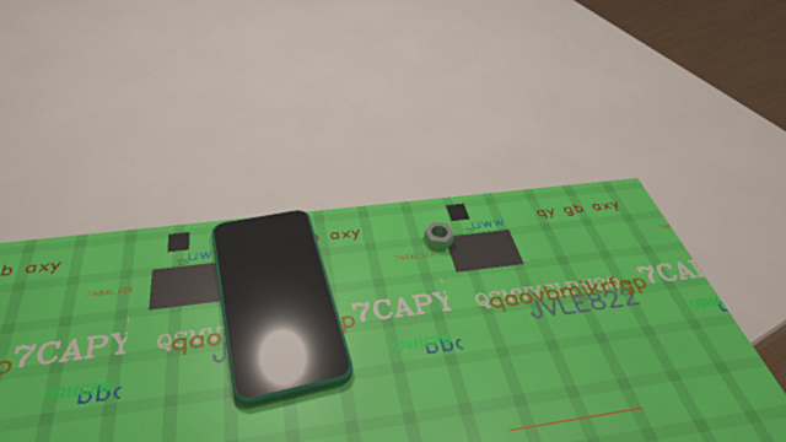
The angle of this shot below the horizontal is 46°.
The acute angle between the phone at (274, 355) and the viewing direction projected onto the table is 19°.
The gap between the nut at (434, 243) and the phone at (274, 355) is 3.1 in.
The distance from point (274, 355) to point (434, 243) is 5.7 in.
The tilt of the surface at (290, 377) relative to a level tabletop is 0°.
